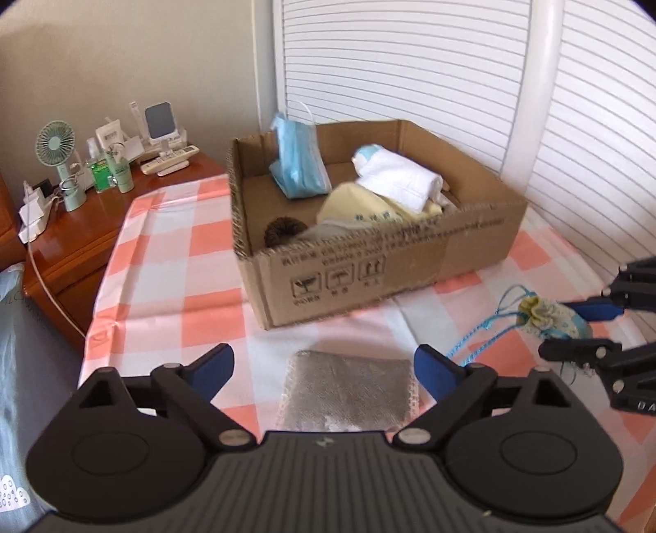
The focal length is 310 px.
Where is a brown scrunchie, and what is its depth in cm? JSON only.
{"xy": [283, 228], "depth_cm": 27.3}
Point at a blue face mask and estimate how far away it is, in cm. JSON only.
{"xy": [299, 173], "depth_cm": 31.2}
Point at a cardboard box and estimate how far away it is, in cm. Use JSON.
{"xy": [297, 282], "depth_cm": 20.1}
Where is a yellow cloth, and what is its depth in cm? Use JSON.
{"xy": [349, 202], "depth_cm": 30.7}
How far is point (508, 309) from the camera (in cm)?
24.1
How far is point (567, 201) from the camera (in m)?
0.347
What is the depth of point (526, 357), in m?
0.205
